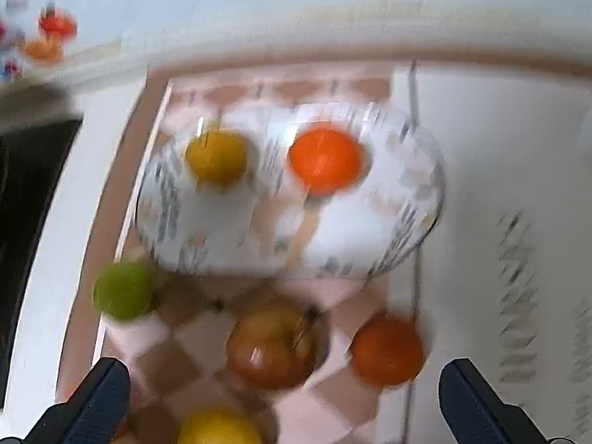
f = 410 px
In actual dimensions, is the oval plate at (x=254, y=227) or the brownish apple shorter in length?
The brownish apple.

To sit in the horizontal centre of the image, should the orange at (x=386, y=350) move right or left?
Left.

Moving the oval plate at (x=254, y=227) horizontally to reach the orange at (x=386, y=350): right or left?
Right.

Which way does the oval plate at (x=254, y=227) have to go in the picture to reach the orange at (x=386, y=350)? Up or down?
Down.

i want the oval plate at (x=254, y=227) where the brownish apple at (x=272, y=347) is. how far left/right, up/down and forward/back in camera terms? In m, please.
Right by 0.019 m; down by 0.086 m; back by 0.091 m.

